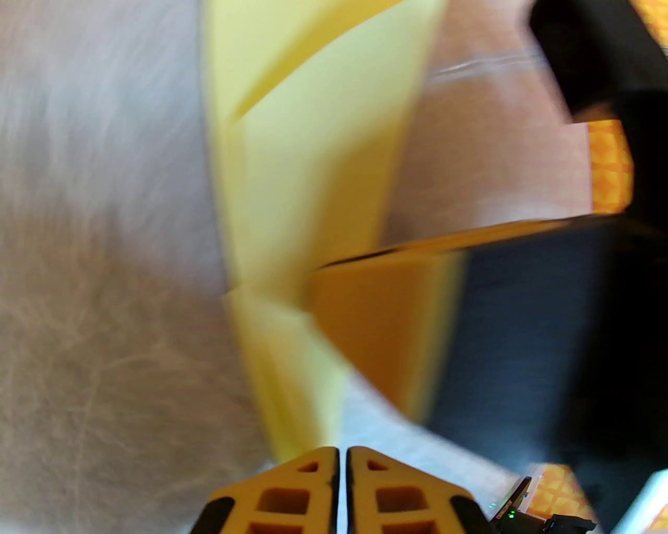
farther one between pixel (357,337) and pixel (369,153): pixel (369,153)
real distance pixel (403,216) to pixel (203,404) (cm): 8.4
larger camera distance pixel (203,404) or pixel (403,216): pixel (403,216)
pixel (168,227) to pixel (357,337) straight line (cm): 4.6
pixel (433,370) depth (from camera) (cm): 6.1
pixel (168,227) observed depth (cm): 6.6
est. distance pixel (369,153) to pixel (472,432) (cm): 8.1
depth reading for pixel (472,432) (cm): 6.0
